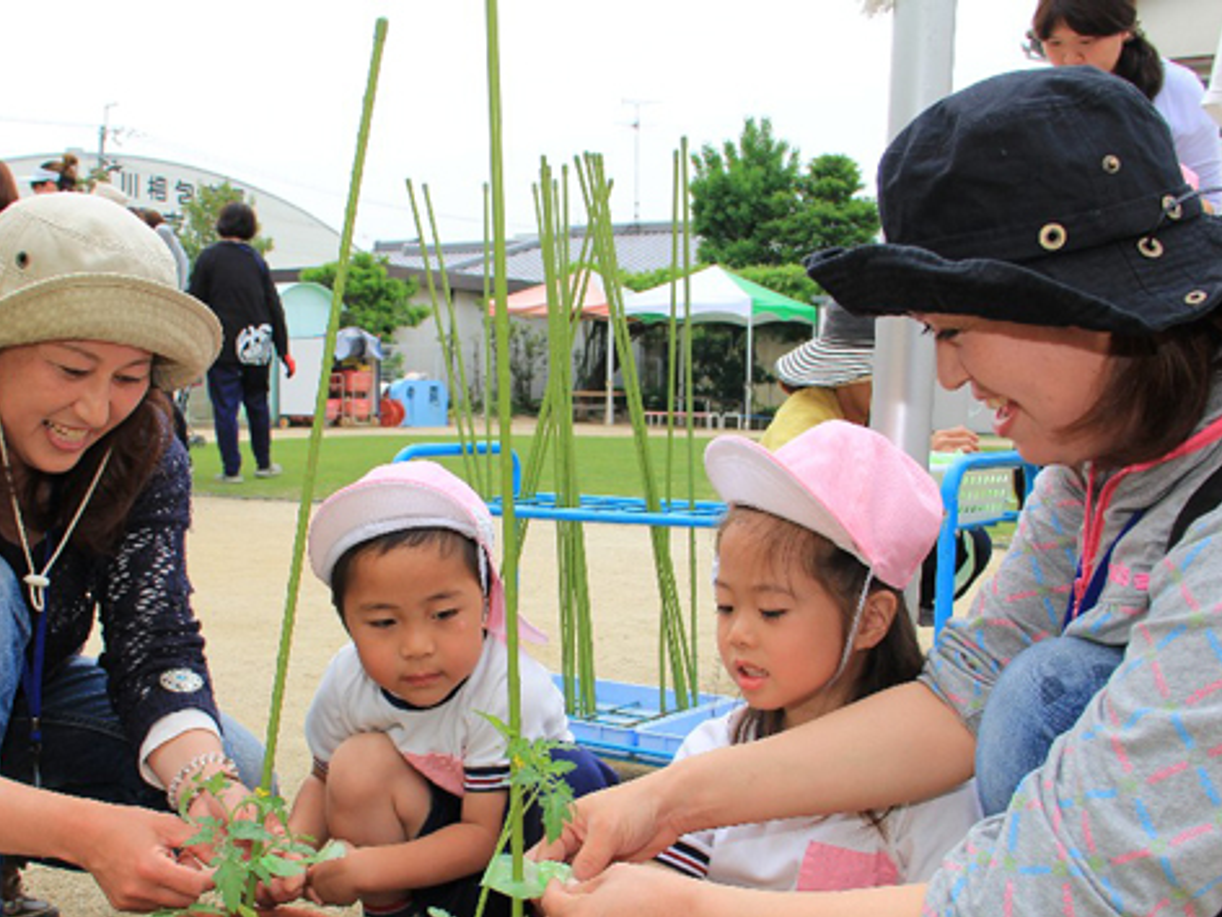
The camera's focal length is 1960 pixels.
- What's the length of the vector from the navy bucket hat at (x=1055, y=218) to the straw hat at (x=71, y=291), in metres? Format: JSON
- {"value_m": 1.0}
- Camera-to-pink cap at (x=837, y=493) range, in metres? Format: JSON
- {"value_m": 1.9}
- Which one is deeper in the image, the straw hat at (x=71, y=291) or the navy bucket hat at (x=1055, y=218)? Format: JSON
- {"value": "straw hat"}
